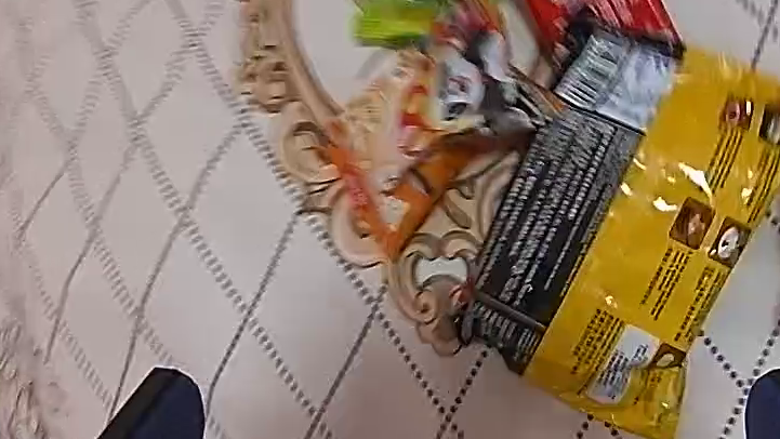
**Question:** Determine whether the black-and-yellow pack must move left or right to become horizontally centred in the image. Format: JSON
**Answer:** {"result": "left"}

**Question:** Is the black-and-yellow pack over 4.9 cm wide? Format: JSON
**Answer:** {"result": true}

